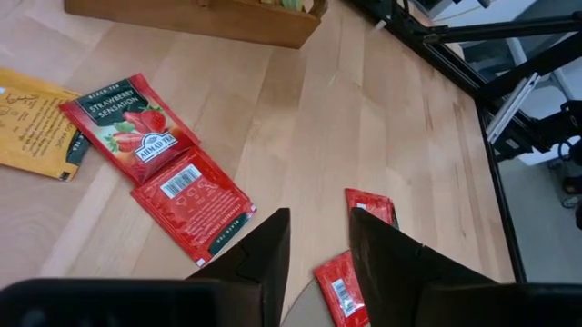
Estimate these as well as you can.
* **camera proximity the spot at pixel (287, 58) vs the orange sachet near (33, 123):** the orange sachet near (33, 123)
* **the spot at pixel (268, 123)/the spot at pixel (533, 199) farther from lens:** the spot at pixel (533, 199)
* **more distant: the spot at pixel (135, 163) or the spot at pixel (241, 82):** the spot at pixel (241, 82)
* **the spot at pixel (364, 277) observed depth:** 8.7 cm
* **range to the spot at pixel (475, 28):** 52.3 cm
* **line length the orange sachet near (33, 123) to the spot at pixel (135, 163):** 6.4 cm
